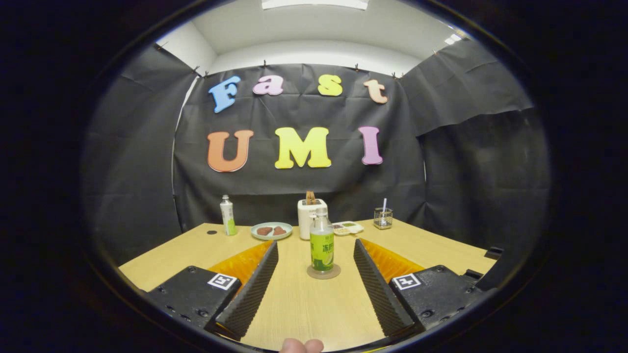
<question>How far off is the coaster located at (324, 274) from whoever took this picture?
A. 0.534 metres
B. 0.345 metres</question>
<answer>B</answer>
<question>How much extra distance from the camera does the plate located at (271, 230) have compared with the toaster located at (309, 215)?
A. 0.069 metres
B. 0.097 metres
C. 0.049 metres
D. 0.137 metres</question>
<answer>B</answer>
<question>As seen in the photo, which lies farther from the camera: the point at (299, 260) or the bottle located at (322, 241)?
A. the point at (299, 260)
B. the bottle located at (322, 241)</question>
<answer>A</answer>
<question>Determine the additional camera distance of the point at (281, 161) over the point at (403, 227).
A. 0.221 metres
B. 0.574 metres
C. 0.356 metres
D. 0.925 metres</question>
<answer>A</answer>
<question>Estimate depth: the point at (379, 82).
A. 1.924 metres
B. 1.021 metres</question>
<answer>B</answer>
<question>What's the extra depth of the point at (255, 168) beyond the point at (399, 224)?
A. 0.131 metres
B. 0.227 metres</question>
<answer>A</answer>
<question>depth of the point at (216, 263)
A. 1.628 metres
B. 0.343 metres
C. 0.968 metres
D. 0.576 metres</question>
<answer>B</answer>
